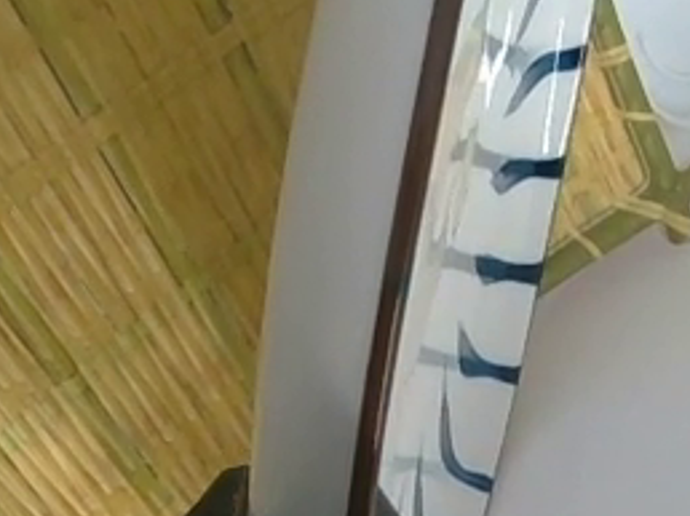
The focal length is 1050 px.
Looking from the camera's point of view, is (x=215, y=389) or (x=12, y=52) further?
(x=215, y=389)

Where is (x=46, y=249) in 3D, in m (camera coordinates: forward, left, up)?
(0.209, 0.060, 0.002)

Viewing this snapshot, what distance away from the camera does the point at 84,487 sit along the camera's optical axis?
0.22 m

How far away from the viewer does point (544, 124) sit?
0.653ft

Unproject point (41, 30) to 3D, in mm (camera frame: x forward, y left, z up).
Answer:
(202, 57, 43)

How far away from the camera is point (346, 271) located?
0.305 feet

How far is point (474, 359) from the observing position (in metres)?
0.23

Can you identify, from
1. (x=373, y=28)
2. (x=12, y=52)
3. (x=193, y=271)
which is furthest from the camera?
(x=193, y=271)

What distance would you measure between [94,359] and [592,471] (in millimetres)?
128

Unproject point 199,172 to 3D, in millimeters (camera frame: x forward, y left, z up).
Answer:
(227, 31, 18)

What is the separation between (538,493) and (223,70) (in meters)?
0.13

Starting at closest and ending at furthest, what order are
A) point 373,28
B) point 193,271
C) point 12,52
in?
point 373,28
point 12,52
point 193,271

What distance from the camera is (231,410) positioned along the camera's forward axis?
0.792 feet

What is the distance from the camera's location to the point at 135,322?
0.734 feet

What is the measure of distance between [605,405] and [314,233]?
20.2cm

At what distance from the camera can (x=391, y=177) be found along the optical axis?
9.1 centimetres

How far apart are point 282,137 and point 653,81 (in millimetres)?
117

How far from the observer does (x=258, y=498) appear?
0.10 meters

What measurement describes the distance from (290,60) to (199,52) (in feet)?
0.07

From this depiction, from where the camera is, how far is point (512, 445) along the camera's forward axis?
0.28 m

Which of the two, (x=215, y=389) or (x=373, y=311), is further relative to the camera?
(x=215, y=389)

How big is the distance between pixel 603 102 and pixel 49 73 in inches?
5.72
